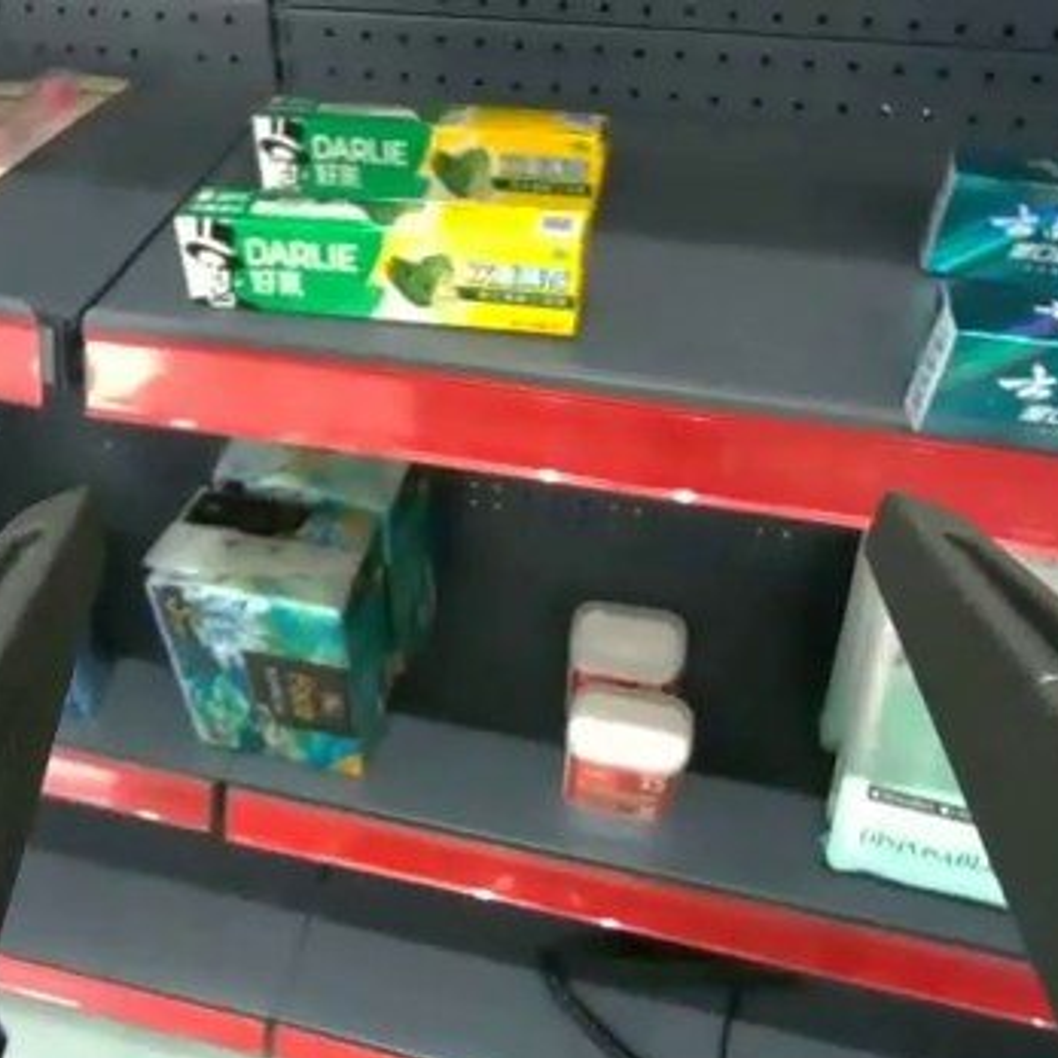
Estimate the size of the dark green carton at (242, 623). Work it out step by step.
Physical span ~ 16.1 cm
Edge pixels: (156, 613), (392, 641)
Span in pixels = sqrt((392 - 156)**2 + (641 - 613)**2) = 238 px
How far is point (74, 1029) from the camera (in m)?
1.055
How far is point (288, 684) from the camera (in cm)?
65.5
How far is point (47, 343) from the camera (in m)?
0.456
